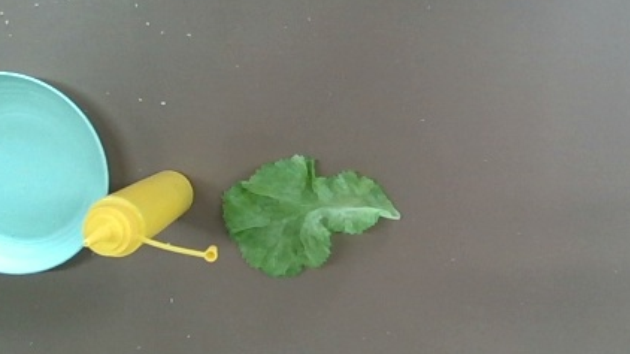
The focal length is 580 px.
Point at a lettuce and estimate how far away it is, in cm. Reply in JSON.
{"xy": [284, 214], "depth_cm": 56.4}
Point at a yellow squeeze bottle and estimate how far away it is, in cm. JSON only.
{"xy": [124, 221], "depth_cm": 42.8}
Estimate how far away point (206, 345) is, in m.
0.603
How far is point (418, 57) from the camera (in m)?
0.552
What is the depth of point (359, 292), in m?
0.590
